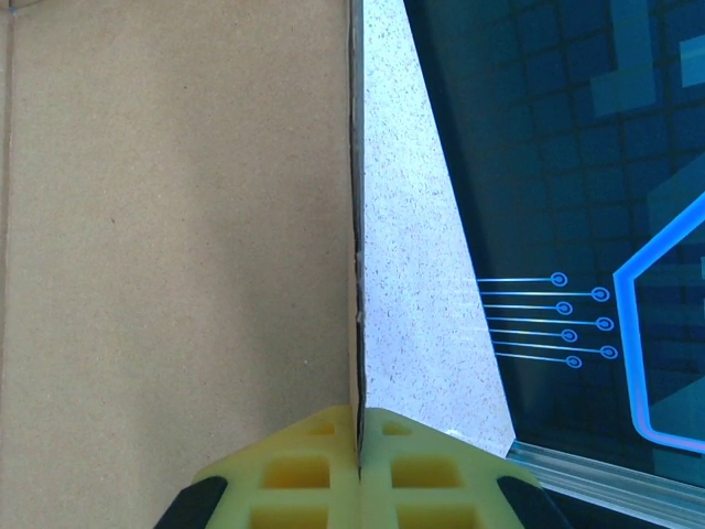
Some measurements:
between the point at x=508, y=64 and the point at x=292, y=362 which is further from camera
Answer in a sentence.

The point at x=508, y=64 lies farther out.

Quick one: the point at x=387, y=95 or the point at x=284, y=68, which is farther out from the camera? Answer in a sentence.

The point at x=387, y=95 is more distant.

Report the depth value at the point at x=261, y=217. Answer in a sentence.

The point at x=261, y=217 sits about 13 cm away.

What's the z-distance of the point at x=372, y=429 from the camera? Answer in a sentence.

It's about 8 cm away.

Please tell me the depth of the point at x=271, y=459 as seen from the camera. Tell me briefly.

Close to 7 cm.

